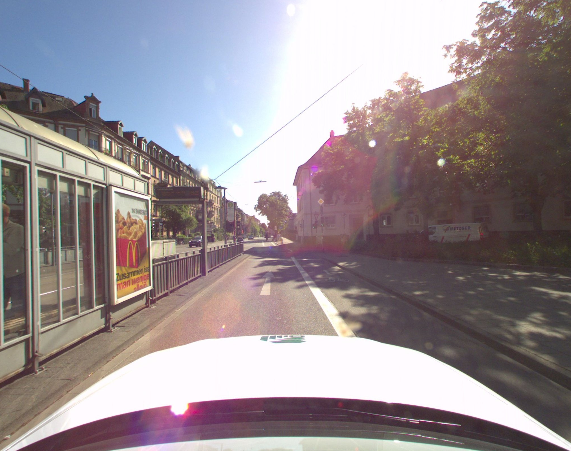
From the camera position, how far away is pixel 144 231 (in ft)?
17.3

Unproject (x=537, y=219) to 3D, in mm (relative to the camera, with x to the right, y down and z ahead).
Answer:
(19048, -468, 21205)

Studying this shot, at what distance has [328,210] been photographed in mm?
35697

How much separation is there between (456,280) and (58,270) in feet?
28.2

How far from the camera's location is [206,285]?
8009 mm

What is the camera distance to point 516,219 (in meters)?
25.0

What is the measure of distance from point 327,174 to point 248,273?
20.8 metres

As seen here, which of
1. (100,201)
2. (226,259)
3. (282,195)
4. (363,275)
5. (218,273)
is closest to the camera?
(100,201)

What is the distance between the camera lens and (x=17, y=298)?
3308 mm

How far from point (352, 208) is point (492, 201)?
45.4 ft

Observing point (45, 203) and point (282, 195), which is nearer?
point (45, 203)

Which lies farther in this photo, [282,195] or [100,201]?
[282,195]

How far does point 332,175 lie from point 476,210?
47.3 feet

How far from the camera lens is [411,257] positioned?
12.3 m

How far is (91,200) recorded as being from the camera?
158 inches

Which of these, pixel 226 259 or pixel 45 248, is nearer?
pixel 45 248

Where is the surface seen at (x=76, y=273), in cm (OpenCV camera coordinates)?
(-276, 63, 354)

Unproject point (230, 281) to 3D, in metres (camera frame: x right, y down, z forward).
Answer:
(-1.84, 1.86, 9.06)

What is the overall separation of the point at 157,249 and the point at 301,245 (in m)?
29.4

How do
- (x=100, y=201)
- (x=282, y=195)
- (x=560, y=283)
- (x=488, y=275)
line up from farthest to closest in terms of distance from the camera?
1. (x=282, y=195)
2. (x=488, y=275)
3. (x=560, y=283)
4. (x=100, y=201)

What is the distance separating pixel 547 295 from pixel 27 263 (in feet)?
27.6

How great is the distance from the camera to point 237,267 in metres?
13.2

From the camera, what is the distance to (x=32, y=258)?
292cm
